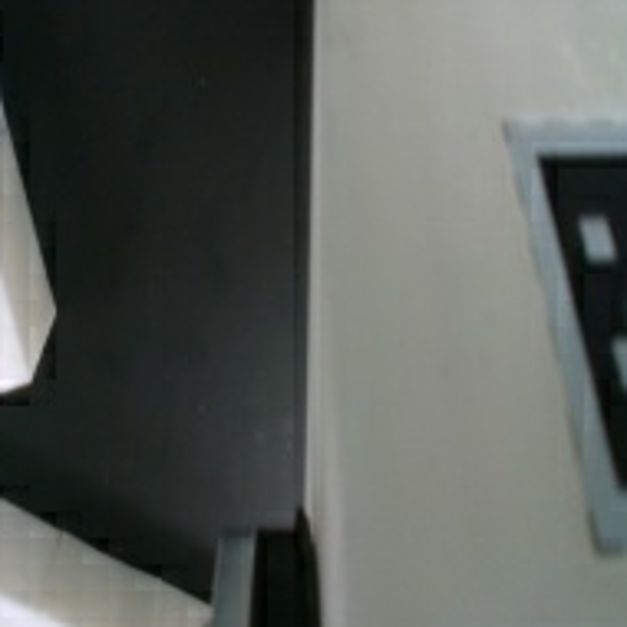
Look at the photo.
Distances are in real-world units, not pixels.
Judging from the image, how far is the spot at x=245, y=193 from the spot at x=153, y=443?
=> Straight-line distance, the spot at x=245, y=193 to the spot at x=153, y=443: 86 mm.
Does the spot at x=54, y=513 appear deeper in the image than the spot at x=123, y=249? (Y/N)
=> Y
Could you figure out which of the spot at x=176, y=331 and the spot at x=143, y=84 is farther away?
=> Given the spot at x=176, y=331 and the spot at x=143, y=84, the farther one from the lens is the spot at x=176, y=331.
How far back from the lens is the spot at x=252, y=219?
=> The spot at x=252, y=219 lies at roughly 221 mm from the camera.
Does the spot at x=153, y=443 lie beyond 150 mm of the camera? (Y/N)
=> Y
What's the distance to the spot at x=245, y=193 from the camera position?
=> From where the picture was taken, the spot at x=245, y=193 is about 217 mm away.
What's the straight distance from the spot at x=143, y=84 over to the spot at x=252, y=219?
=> The distance from the spot at x=143, y=84 to the spot at x=252, y=219 is 53 mm.
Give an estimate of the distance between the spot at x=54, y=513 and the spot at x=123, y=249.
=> Between the spot at x=54, y=513 and the spot at x=123, y=249, the distance is 91 mm.
